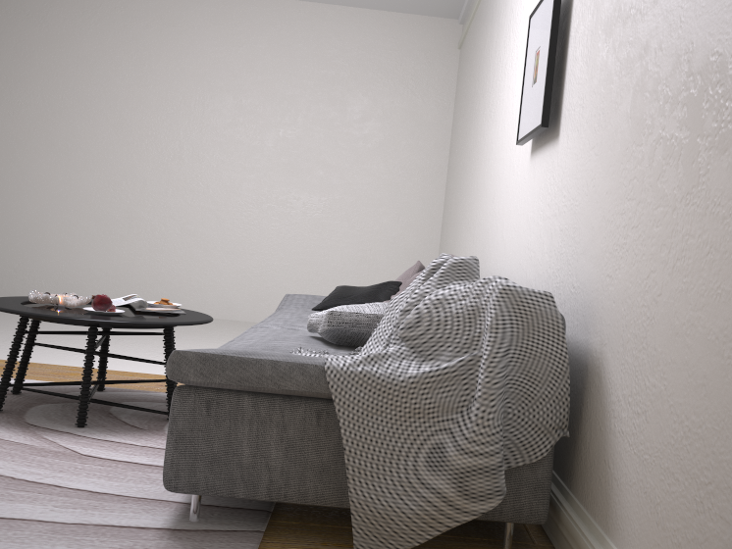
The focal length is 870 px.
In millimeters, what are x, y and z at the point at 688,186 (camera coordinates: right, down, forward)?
(675, -183, 1775)

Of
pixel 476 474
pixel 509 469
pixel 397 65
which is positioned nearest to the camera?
pixel 476 474

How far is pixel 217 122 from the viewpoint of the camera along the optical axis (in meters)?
8.61

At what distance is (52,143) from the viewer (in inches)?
340

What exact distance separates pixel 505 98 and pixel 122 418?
8.55ft

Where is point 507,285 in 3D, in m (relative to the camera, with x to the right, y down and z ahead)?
(0.40, 0.03, 2.41)

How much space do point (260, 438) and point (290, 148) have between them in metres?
6.42

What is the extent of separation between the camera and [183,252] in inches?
340

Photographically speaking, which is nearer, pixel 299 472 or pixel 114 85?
pixel 299 472

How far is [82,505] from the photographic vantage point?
256cm

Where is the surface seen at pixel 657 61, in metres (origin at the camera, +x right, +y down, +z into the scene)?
(0.71, -0.52, 2.06)

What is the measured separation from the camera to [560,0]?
318 centimetres

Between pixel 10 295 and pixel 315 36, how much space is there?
3.89 meters

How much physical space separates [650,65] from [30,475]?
2195 mm

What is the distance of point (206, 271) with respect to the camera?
28.4 feet

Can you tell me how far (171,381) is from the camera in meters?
3.75

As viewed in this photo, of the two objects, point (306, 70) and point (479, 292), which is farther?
point (306, 70)

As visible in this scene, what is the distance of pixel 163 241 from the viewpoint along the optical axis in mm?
8646

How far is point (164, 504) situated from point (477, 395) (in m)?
1.00

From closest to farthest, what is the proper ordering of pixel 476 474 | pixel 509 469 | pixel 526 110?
1. pixel 476 474
2. pixel 509 469
3. pixel 526 110

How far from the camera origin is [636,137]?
2.19 metres

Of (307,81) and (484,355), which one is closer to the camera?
(484,355)

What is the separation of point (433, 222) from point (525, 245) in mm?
4951
